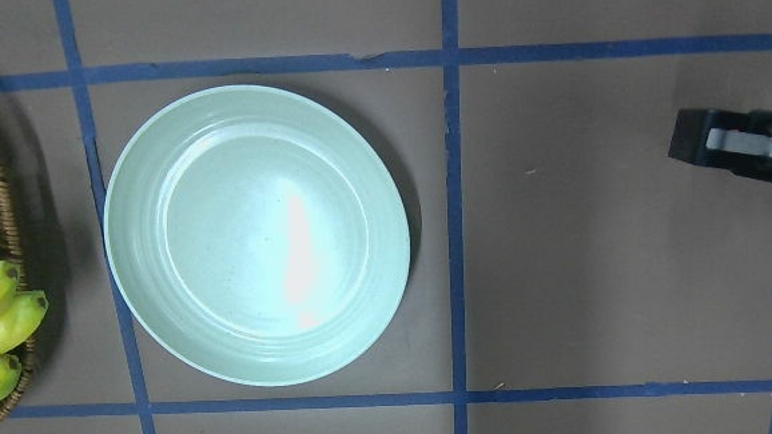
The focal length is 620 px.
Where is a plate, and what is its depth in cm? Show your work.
Pixel: (257, 234)
Endpoints: (145, 124), (368, 347)
Apparent span = sqrt((368 - 145)^2 + (347 - 124)^2) = 315 px
True span: about 19.8 cm
Depth = focal length * true span / apparent span = 620 * 19.8 / 315 = 39.0 cm
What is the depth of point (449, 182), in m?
0.42
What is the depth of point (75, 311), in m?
0.45
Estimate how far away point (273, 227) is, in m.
0.42
